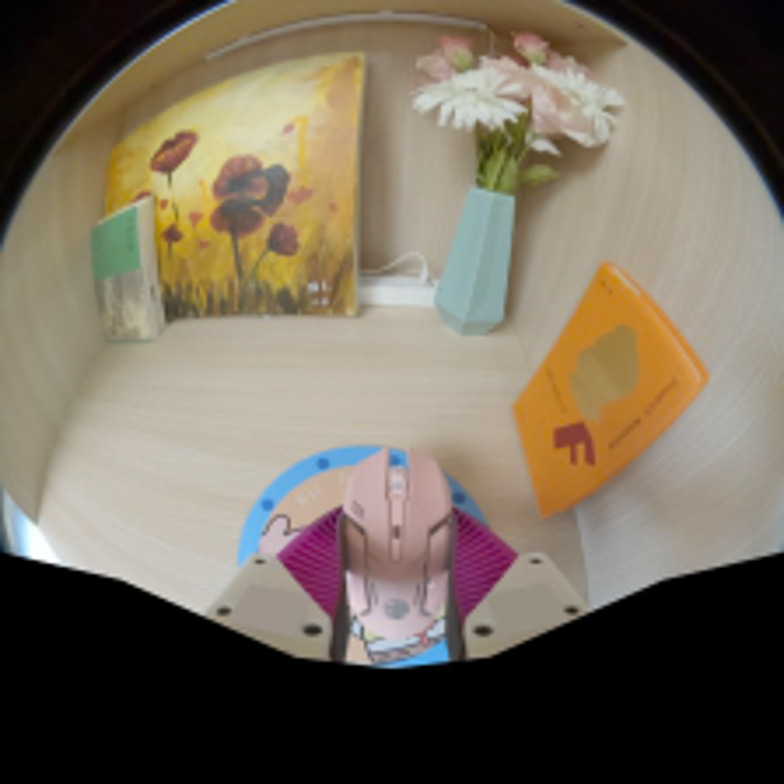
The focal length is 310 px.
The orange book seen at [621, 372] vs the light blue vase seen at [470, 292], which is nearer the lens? The orange book.
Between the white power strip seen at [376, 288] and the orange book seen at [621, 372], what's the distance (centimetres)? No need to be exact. approx 35 centimetres
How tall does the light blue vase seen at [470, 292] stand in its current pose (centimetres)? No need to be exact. I'd say 19 centimetres.
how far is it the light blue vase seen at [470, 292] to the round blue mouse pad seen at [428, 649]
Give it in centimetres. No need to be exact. About 36 centimetres, straight-line.
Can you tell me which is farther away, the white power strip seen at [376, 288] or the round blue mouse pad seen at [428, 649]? It would be the white power strip.
